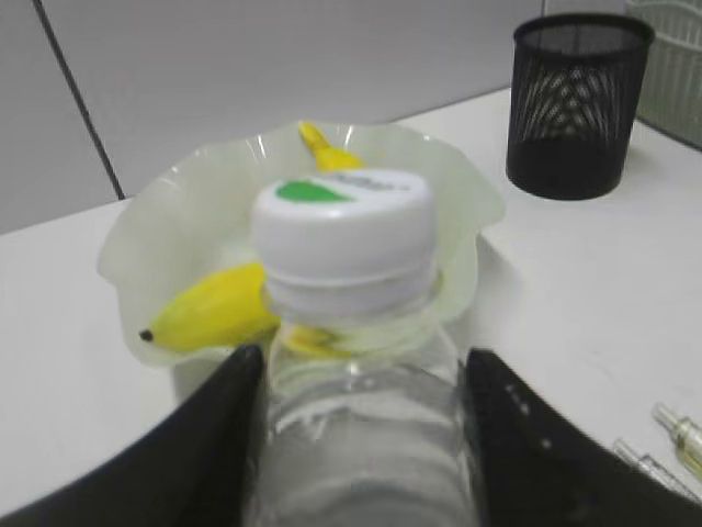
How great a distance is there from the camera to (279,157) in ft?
1.223

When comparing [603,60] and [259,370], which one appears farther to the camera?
[603,60]

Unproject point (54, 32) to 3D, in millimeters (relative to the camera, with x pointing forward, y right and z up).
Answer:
(356, -193, 140)

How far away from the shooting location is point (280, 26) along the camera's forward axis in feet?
1.356

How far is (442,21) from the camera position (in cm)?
46.5

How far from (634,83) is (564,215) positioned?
87 millimetres

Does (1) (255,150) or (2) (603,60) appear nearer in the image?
(2) (603,60)

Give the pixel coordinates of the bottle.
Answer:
(362, 440)

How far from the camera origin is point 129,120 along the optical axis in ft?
1.328

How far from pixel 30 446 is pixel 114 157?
0.745ft

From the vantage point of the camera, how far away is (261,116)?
444 mm

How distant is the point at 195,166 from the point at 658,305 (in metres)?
0.281

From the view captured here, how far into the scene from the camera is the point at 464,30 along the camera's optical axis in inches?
18.78

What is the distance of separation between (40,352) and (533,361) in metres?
0.265

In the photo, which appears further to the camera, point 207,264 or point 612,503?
point 207,264

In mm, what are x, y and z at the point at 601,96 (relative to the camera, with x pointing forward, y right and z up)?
(323, 149, 89)

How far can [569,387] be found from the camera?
249 mm

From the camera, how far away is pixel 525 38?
35.8cm
